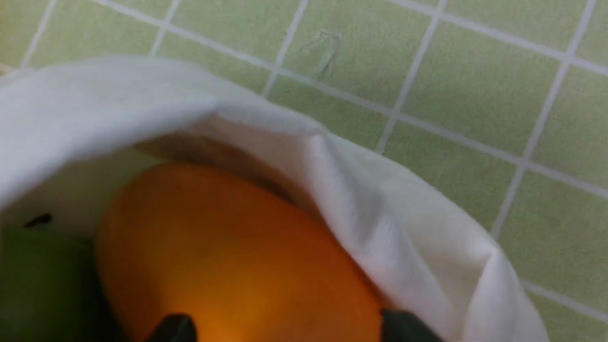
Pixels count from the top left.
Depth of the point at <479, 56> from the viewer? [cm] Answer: I'd say 24.5 cm.
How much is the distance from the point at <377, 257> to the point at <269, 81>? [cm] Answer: About 12.0 cm.
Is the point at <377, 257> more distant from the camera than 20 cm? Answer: no
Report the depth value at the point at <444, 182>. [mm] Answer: Approximately 242 mm.
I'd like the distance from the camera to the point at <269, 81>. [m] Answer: Roughly 0.248 m.
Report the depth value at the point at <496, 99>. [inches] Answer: Roughly 9.6 in.
